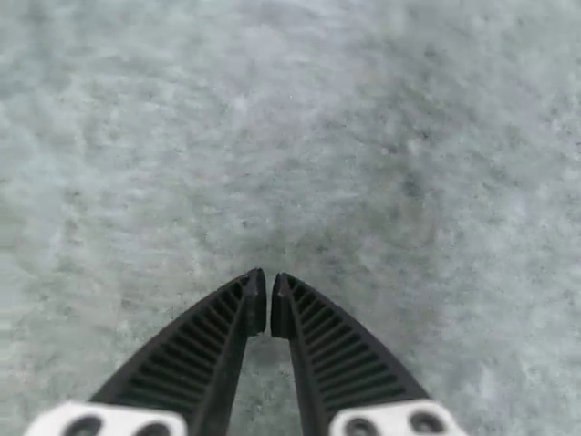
> Distance from pixel 374,101 to pixel 449,95? Report lengths in centimetres. Number only.
3.0
> Let me know the depth of pixel 309,132. Report lengths in centimetres. Number only.
15.1
> Distance of pixel 323,217 relative to pixel 524,101? Report lengths in centimetres. Number only.
9.4
